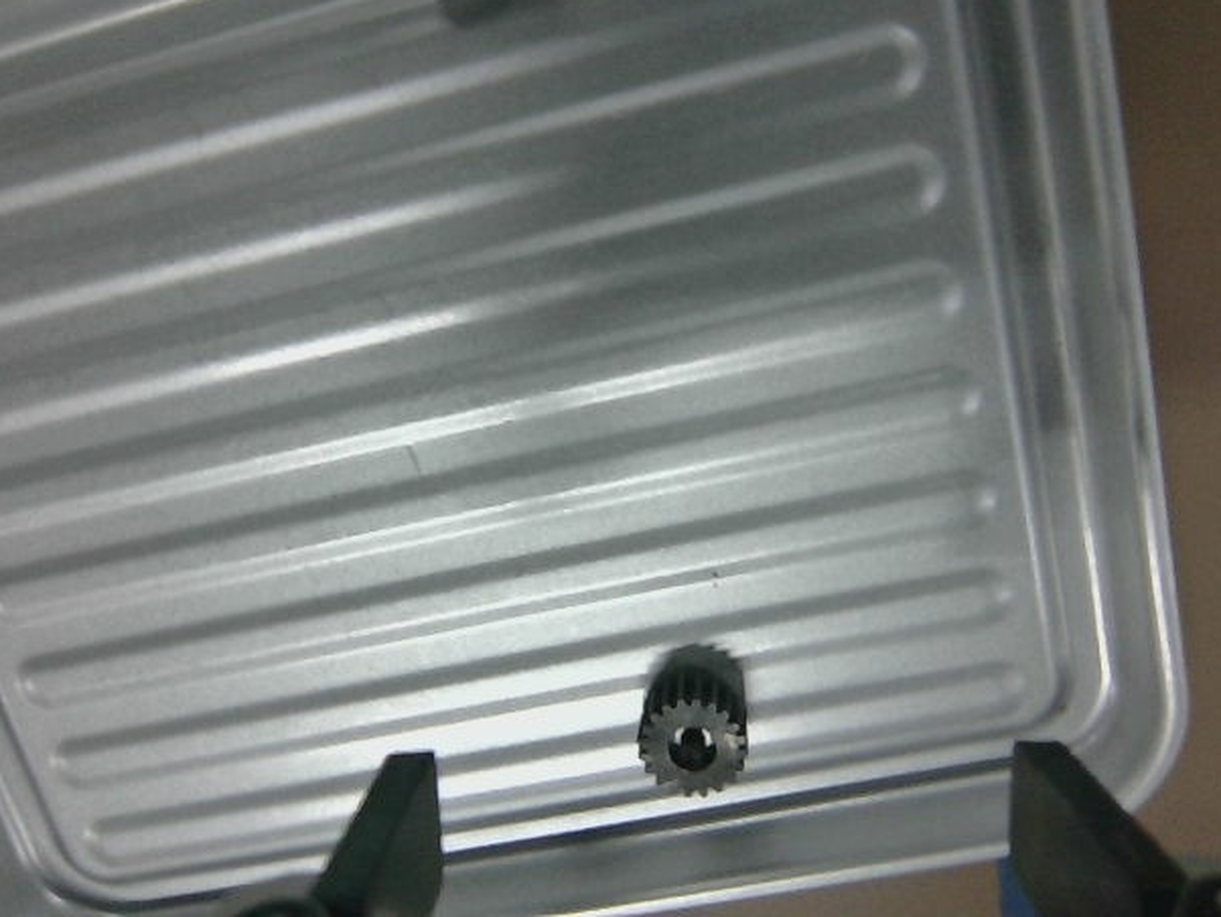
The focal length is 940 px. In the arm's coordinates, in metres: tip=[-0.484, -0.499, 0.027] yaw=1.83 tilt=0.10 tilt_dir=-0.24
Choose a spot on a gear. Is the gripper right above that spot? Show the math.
Gear: at (692, 735)
Going straight down, the gripper lands at: (715, 709)
Offset right in the picture ≈ -0.005 m
Offset up in the picture ≈ -0.008 m
Picture right, in the arm's axes = (cos(yaw), sin(yaw)) = (cos(1.83), sin(1.83)) = (-0.256, 0.967)
Picture up, in the arm's axes = (-sin(yaw), cos(yaw)) = (-0.967, -0.256)
Move = offset right × picture right + offset up × picture up = -0.005 × (-0.256, 0.967) + (-0.008) × (-0.967, -0.256) = (0.009, -0.003) m
Goal = tip + move = (-0.484, -0.499) + (0.009, -0.003) = (-0.475, -0.502) m
Length of the move = √(0.009² + (-0.003)²) = 0.009 m
Lined up (within 0.02 m)? 0.009 < 0.02, so yes
